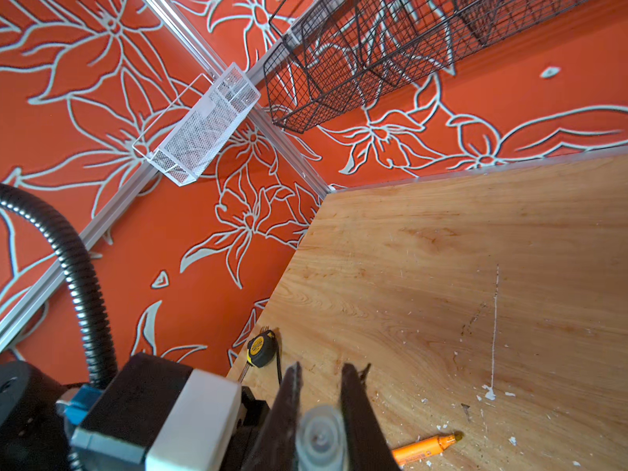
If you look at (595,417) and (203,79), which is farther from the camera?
(203,79)

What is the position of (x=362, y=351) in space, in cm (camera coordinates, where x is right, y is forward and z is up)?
(8.6, 47.3, -19.4)

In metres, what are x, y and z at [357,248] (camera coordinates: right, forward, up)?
(0.106, 0.634, -0.029)

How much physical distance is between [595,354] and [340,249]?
47.0 centimetres

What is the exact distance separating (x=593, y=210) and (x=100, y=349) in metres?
0.539

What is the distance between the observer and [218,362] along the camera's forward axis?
73.2 cm

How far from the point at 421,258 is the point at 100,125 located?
0.710m

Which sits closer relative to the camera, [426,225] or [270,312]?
[426,225]

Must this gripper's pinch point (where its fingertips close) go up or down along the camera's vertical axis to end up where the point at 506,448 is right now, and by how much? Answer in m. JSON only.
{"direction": "down", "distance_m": 0.170}

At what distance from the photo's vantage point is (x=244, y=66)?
2.147 feet

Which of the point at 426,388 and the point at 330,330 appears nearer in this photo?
the point at 426,388

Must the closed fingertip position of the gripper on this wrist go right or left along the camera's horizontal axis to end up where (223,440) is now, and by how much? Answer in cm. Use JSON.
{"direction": "left", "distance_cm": 3.4}

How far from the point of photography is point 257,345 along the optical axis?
622 mm

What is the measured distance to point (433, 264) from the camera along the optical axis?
18.59 inches

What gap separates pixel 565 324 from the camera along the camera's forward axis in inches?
12.19

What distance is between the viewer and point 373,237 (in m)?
0.620

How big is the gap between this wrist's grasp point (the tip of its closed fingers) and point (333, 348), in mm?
454

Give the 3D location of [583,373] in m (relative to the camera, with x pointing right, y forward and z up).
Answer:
(0.291, 0.279, -0.139)

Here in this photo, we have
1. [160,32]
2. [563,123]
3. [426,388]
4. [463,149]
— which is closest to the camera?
[426,388]

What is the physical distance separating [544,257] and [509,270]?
1.79 inches

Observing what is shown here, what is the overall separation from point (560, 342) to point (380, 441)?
14.69 inches

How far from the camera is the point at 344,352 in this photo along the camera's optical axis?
19.60 inches

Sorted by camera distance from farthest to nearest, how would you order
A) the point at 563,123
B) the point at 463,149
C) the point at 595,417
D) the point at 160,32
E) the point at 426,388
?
the point at 160,32, the point at 463,149, the point at 563,123, the point at 426,388, the point at 595,417

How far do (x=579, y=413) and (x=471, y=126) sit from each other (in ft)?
1.397

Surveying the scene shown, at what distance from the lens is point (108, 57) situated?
571 millimetres

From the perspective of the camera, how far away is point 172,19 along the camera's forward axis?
2.051ft

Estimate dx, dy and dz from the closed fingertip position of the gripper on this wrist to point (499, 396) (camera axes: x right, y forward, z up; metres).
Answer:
(0.222, 0.220, -0.133)
